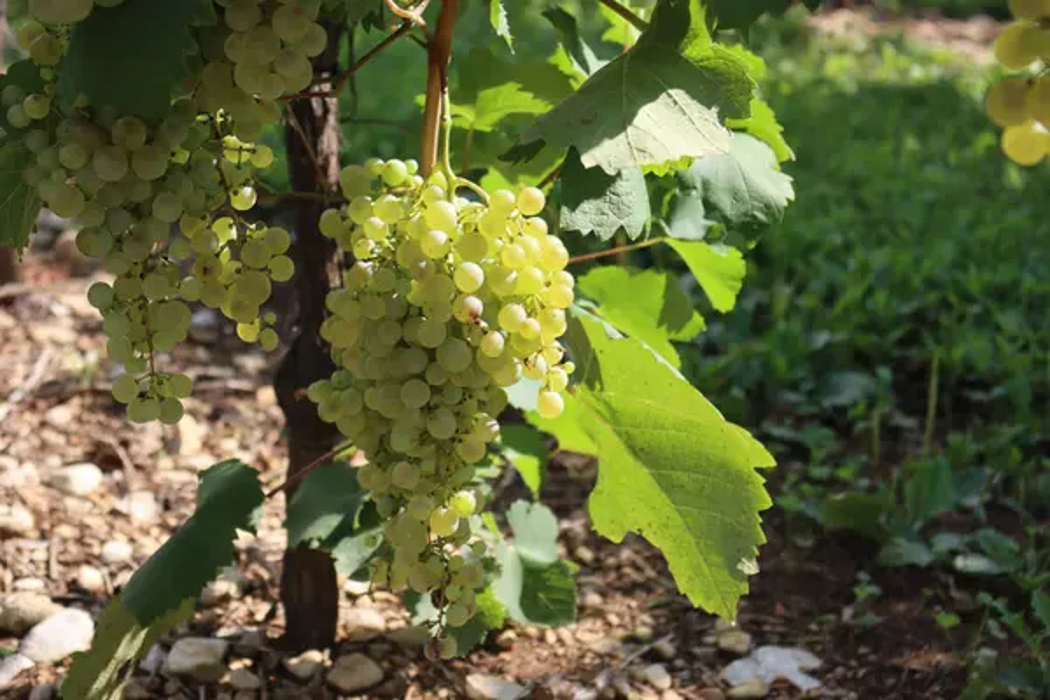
the green foliage located at (671,466) maximum length (inches): 6.4
the small rock located at (58,636) longest visible dimension (inches): 2.0
the grape bunch located at (438,359) breadth (inches): 4.5
physical length of the grape bunch located at (438,359) (inches): 8.8
the grape bunch located at (438,359) distance from lens (inches): 35.4
